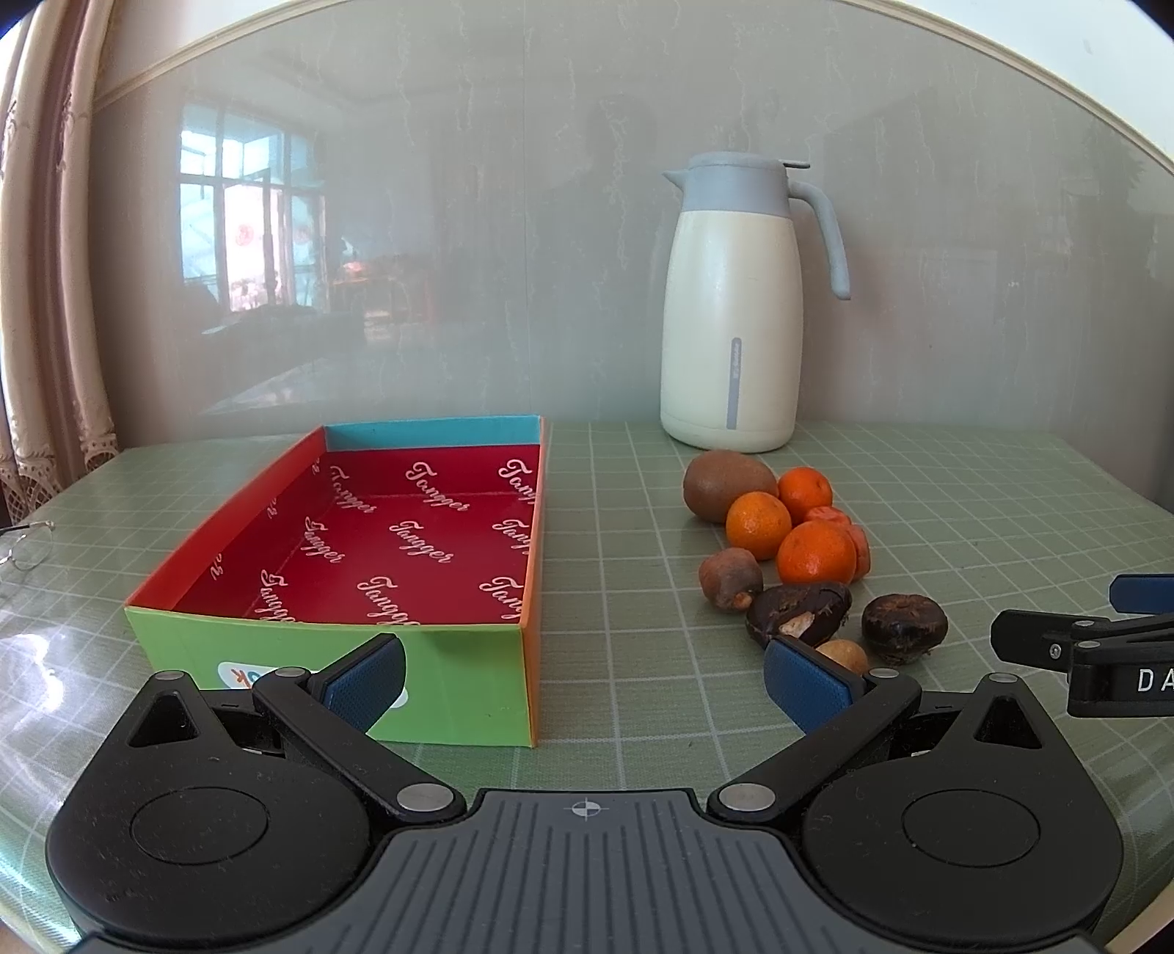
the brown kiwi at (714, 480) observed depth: 32cm
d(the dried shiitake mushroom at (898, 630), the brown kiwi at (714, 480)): 15cm
